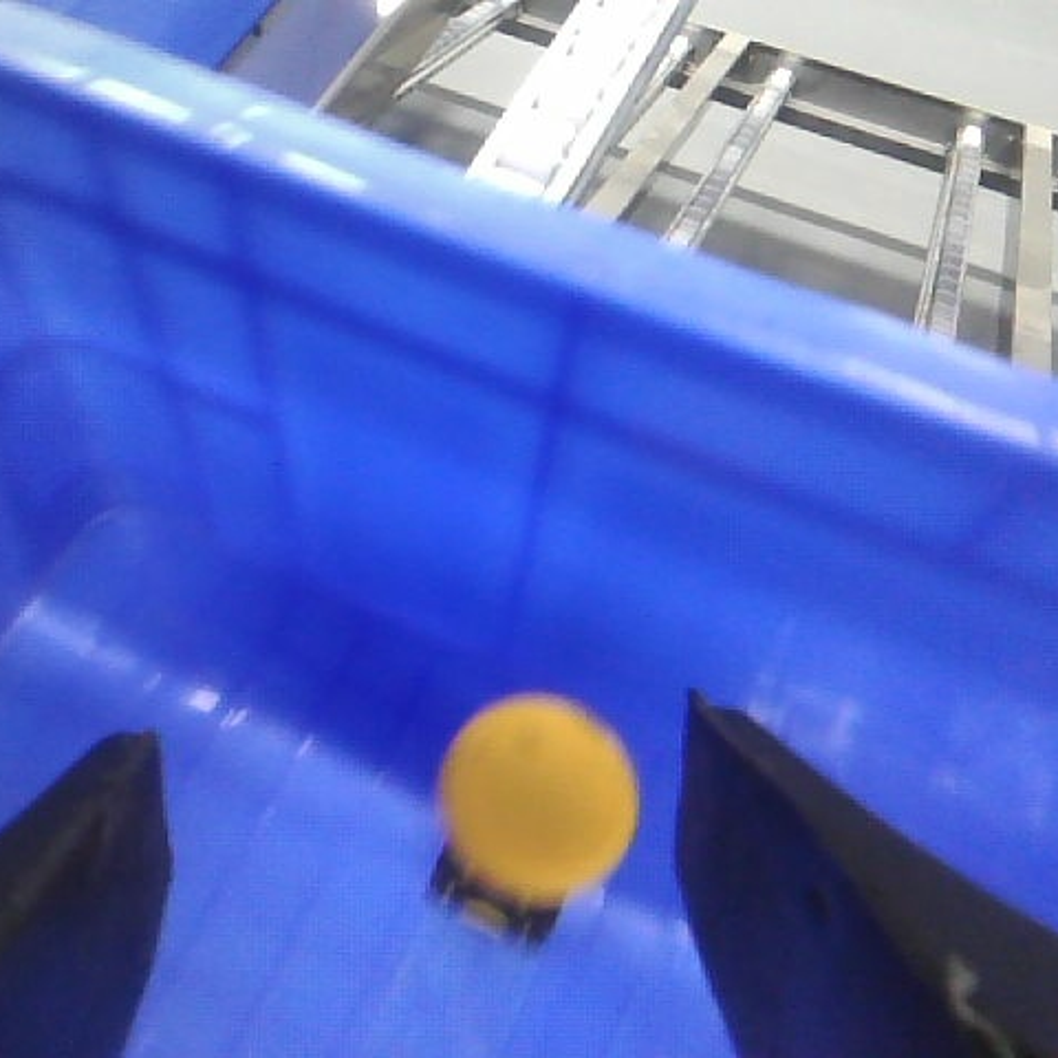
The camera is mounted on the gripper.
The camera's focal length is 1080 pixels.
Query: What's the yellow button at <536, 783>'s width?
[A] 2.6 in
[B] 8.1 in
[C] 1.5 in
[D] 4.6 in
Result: [C] 1.5 in
